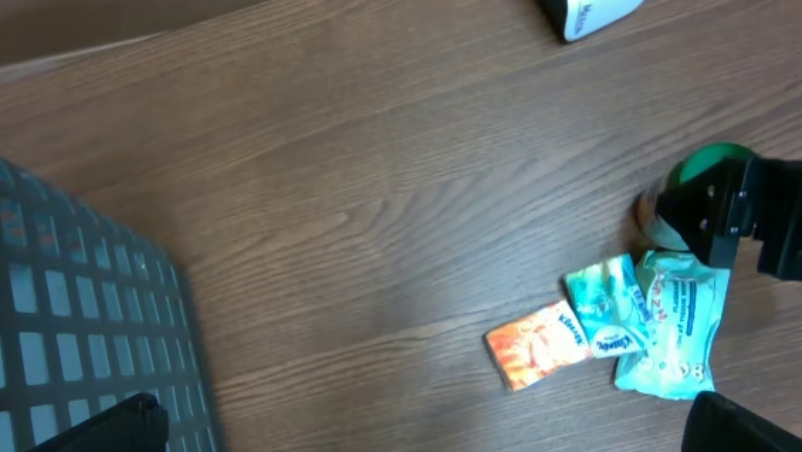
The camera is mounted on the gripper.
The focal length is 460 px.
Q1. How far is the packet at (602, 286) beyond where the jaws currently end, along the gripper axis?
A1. 25.7 centimetres along the approach axis.

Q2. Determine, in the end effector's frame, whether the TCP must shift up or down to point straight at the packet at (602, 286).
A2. In the tool frame, pointing straight at the packet at (602, 286) requires the gripper to move down.

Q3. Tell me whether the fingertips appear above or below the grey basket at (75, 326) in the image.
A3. In the image, the fingertips are below the grey basket at (75, 326).

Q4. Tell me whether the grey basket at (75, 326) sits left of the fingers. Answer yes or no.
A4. yes

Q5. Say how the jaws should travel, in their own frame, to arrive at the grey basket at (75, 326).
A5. You'd move 18.6 centimetres to the left, 7.4 centimetres down and 14.0 centimetres forward.

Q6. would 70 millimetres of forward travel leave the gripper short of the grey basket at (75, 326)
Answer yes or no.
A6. yes

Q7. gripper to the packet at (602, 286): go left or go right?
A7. Right, I think.

